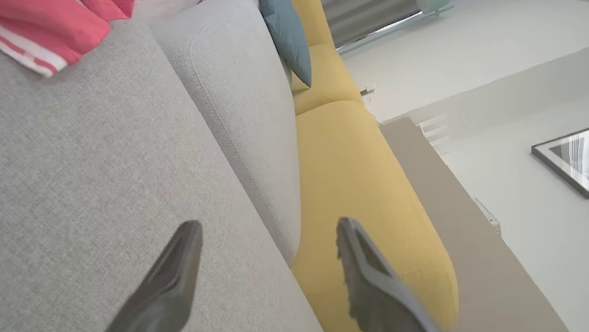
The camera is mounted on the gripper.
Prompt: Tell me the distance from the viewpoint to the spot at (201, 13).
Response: The depth is 33.4 inches.

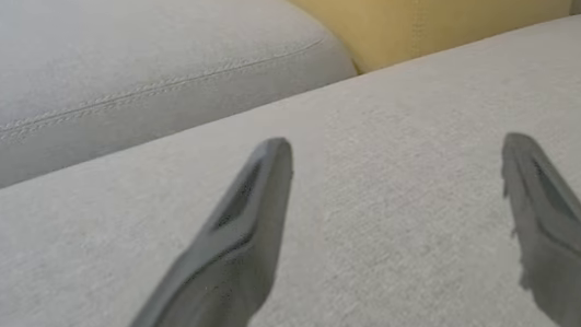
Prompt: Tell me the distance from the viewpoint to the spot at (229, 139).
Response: The depth is 13.1 inches.

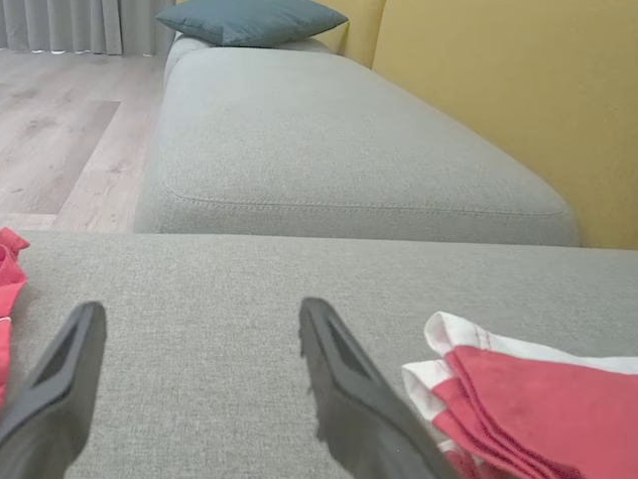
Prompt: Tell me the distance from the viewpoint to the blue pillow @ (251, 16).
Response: The depth is 62.4 inches.

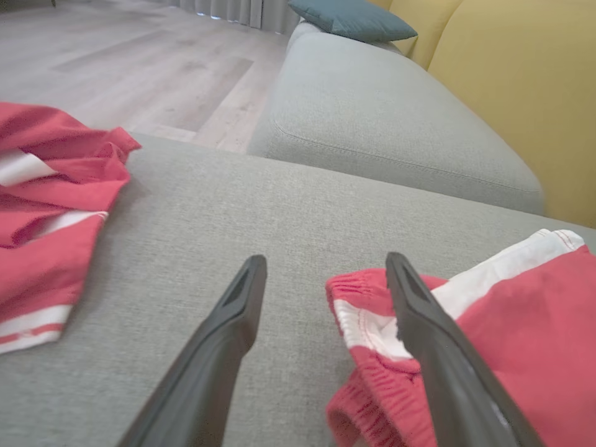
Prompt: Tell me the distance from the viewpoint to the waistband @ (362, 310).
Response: The depth is 4.9 inches.

